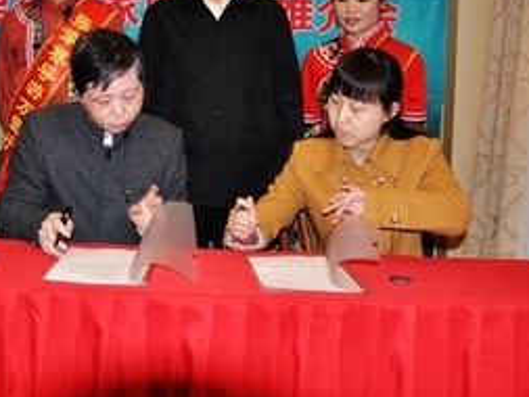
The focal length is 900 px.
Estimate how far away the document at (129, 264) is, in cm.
203.3
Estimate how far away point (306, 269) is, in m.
1.956
